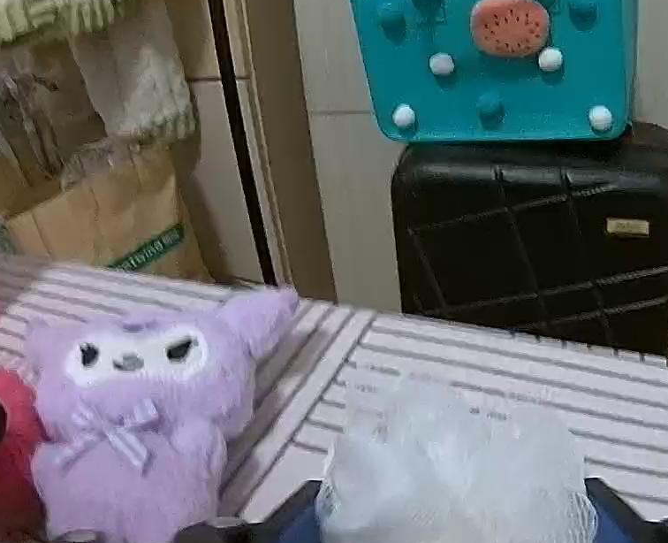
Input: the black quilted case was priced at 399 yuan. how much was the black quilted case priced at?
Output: 399 yuan
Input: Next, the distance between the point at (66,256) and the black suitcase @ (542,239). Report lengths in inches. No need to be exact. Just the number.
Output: 30
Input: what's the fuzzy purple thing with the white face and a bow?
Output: a plush toy
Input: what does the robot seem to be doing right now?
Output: it seems to be holding or picking up a white, mesh-like bundle over a striped surface.
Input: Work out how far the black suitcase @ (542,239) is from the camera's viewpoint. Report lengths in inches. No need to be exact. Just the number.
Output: 28
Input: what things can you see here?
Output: there's a purple plush toy, a white mesh bundle, part of something red, a brown paper bag, a black quilted case and a teal item with white pom-poms.
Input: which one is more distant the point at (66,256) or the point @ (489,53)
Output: point at (66,256)
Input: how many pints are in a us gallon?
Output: there are 8 pints in a us gallon.
